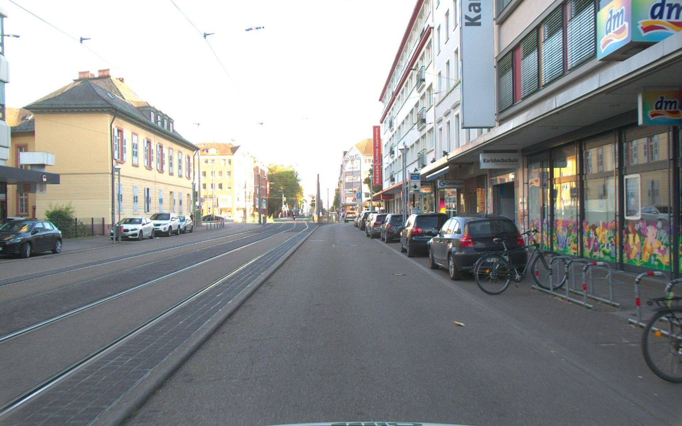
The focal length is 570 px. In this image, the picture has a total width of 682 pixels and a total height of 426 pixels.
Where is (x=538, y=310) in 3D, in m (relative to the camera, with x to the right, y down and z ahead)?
(3.02, 1.51, 9.01)

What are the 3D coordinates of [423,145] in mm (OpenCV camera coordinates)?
(5857, -4643, 43475)

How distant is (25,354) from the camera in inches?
240

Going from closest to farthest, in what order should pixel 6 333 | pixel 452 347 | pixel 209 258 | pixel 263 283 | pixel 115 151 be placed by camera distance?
pixel 452 347 → pixel 6 333 → pixel 263 283 → pixel 209 258 → pixel 115 151

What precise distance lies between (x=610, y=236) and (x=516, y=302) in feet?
17.7

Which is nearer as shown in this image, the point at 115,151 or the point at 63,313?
the point at 63,313

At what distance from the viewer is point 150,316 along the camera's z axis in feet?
27.2

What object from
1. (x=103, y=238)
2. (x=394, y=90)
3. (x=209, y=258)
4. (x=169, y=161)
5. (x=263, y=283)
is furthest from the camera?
(x=394, y=90)

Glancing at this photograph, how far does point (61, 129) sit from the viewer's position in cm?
4175

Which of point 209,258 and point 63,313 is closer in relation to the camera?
point 63,313

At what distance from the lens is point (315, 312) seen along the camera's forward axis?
29.3 ft

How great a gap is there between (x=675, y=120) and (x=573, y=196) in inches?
337

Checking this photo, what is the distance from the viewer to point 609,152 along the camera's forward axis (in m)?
14.0

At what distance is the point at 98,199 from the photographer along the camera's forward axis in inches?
1657

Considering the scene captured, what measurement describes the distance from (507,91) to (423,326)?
1555 centimetres

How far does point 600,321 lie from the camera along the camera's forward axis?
7946 millimetres

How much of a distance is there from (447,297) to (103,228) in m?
37.1

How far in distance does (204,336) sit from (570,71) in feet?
42.8

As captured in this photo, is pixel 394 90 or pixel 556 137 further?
pixel 394 90

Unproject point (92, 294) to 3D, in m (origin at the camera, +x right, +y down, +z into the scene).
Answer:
(-4.74, 1.52, 10.68)

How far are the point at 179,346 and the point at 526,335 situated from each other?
4.30 metres

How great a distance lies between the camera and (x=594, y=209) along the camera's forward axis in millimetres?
14893

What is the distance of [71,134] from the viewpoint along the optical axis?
1657 inches
